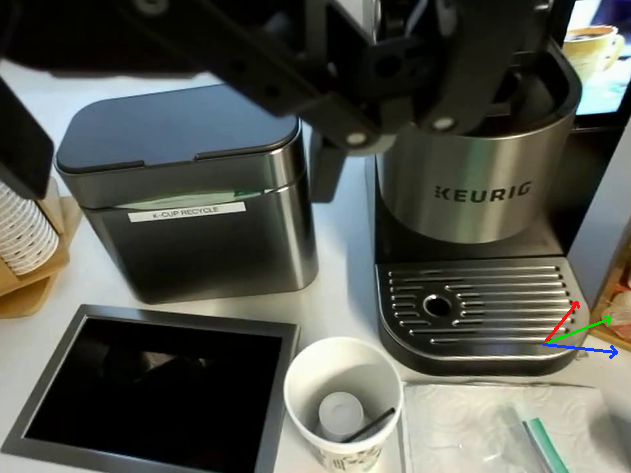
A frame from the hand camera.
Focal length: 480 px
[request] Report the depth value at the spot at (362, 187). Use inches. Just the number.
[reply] 27.4
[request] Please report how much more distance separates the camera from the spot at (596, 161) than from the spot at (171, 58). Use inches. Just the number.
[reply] 15.3
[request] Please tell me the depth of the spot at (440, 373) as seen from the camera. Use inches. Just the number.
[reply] 19.2
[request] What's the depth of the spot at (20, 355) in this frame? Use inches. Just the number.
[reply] 21.7
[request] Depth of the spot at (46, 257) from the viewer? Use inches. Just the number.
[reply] 23.7
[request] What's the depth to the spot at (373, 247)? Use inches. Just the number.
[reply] 22.6
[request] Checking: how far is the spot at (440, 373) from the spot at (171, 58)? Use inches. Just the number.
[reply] 17.9
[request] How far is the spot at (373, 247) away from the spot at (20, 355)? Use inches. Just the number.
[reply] 17.3
